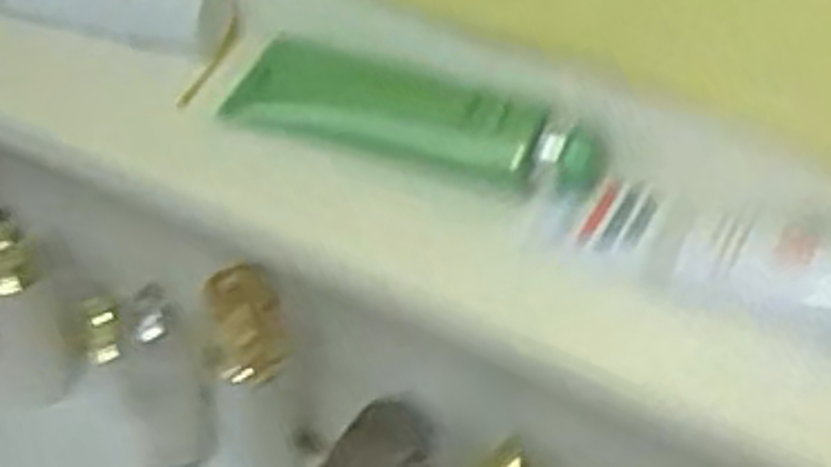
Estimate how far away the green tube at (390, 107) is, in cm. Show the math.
Edge pixels: (236, 83), (606, 172)
True span: about 15.6 cm
Span in pixels = sqrt((606 - 236)^2 + (172 - 83)^2) = 381 px
Focal length: about 1260 px
Distance from the camera = focal length * true span / span in pixels = 1260 * 15.6 / 381 = 51.6 cm
